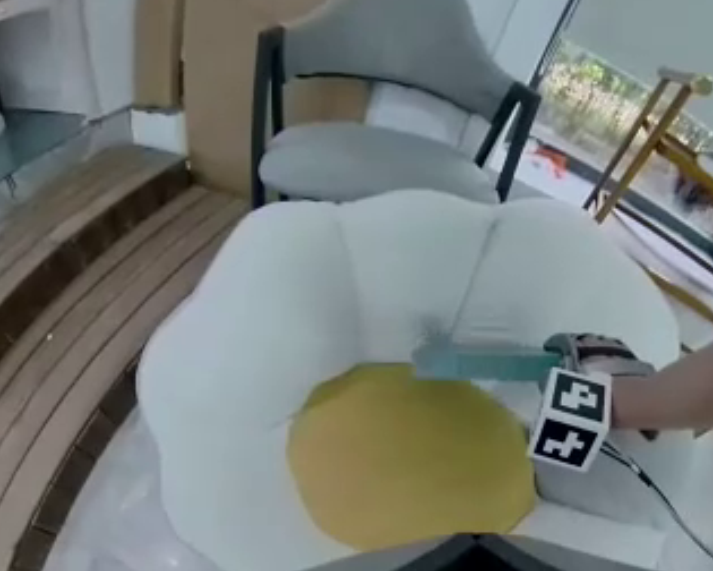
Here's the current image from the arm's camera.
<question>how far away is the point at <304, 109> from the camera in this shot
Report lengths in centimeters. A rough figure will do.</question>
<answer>about 101 centimeters</answer>
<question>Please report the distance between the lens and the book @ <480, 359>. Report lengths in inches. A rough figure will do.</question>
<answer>about 16 inches</answer>
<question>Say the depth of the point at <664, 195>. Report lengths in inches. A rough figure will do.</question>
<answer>about 34 inches</answer>
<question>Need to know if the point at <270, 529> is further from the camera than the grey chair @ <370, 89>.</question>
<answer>no</answer>
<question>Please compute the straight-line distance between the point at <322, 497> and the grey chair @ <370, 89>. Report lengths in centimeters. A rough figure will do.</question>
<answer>about 97 centimeters</answer>
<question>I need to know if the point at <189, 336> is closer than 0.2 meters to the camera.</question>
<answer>no</answer>
